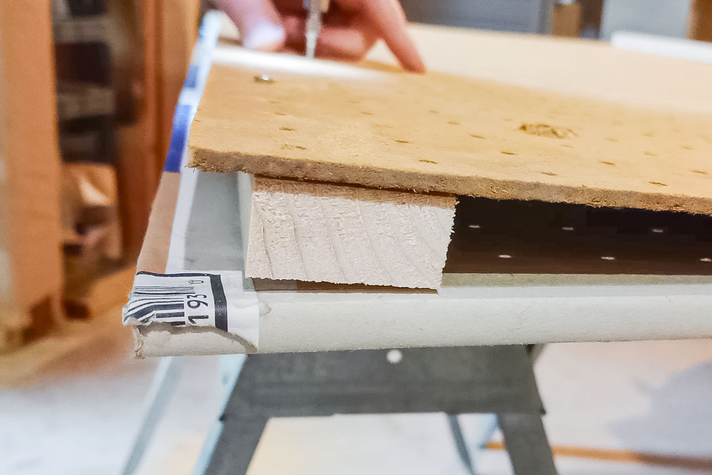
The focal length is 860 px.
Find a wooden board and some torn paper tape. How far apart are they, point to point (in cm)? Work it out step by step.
Wooden board: pixel (347, 235), depth: about 16.7 cm
Torn paper tape: pixel (194, 302), depth: about 16.7 cm
Offset across the image: about 3.2 cm
Depth offset = 16.7 - 16.7 = 0.0 cm
Total distance = sqrt(offset across the image^2 + depth offset^2) = sqrt(3.2^2 + 0.0^2) = 3.2 cm
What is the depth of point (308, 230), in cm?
16.5
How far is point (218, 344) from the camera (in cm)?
17.0
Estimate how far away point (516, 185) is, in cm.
16.6
